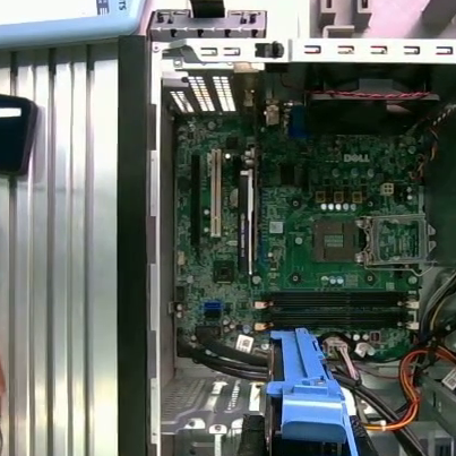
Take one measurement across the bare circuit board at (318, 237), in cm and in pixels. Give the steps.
Real span ≈ 24.5 cm
Edge pixels: (176, 231), (427, 243)
Apparent span = √((427 − 176)² + (243 − 231)²) = 251 px
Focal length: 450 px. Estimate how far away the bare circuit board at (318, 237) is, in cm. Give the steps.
Depth = focal length × real span / apparent span = 450 × 24.5 / 251 = 43.9 cm
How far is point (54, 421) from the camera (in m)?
0.461
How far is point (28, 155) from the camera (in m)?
0.458
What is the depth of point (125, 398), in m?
0.290
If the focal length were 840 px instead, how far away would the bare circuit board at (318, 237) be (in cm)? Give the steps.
Depth = focal length × real span / apparent span = 840 × 24.5 / 251 = 82.0 cm
